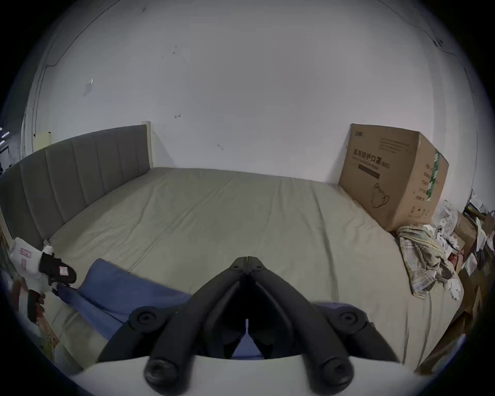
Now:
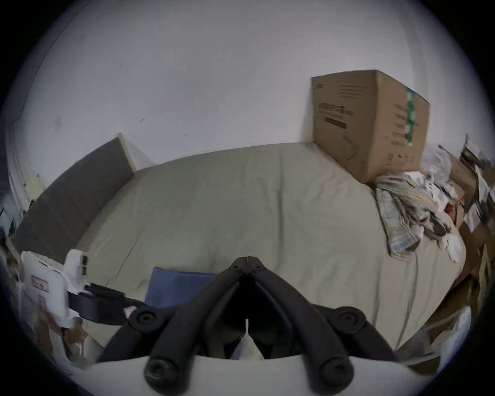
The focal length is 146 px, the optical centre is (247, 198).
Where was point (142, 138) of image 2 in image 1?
[171, 135]
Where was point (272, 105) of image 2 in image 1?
[311, 141]
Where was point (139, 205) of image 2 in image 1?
[155, 205]
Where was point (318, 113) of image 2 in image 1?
[351, 159]
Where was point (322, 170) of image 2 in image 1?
[353, 215]
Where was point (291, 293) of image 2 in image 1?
on the gripper
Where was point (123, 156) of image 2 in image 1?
[145, 147]
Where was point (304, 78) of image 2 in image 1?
[344, 124]
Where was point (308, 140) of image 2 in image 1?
[334, 182]
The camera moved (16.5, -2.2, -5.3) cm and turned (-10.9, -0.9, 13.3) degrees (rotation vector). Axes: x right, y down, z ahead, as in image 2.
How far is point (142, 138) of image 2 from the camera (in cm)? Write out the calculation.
Match in image 1: (171, 135)
Lens distortion: too large to triangulate
Estimated depth: about 89.4 cm
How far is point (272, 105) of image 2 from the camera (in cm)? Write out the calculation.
Match in image 1: (311, 141)
Lens distortion: too large to triangulate
Estimated depth: about 84.9 cm
